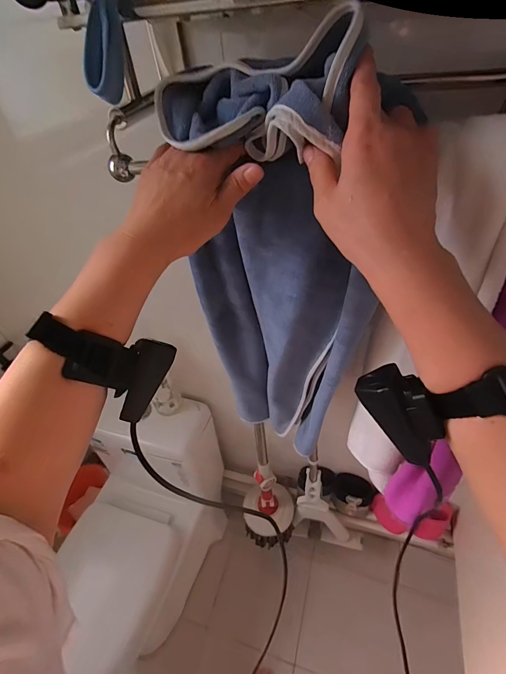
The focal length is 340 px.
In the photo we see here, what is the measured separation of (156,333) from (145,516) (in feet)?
1.941

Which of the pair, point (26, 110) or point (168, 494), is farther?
point (26, 110)

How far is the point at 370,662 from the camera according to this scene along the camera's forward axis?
1096 millimetres

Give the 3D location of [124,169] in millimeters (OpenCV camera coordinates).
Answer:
(-144, -188, 383)

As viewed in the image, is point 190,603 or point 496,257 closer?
point 496,257

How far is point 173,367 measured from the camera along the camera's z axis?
997 mm

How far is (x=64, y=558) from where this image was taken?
103.4 centimetres

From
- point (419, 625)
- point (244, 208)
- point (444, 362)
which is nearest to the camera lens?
point (444, 362)

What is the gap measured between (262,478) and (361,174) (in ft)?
2.953

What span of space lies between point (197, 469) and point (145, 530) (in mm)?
274

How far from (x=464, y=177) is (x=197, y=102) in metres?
0.232

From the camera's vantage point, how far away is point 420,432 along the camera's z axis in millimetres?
235

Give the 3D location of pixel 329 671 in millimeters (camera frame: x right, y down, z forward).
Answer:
(247, 1075, 1120)

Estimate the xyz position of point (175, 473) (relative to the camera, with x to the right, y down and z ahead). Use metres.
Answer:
(-0.217, 0.382, 0.969)

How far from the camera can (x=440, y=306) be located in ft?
0.680

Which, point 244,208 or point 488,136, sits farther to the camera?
point 244,208

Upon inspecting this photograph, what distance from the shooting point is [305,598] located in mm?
1235

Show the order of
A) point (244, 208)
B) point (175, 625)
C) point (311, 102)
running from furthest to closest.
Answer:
point (175, 625) → point (244, 208) → point (311, 102)

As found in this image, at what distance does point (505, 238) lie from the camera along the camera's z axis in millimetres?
259

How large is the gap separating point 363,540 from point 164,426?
838 millimetres

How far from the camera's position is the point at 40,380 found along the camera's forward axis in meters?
0.234

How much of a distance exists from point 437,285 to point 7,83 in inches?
64.23

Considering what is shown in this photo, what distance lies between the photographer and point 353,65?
0.774 ft
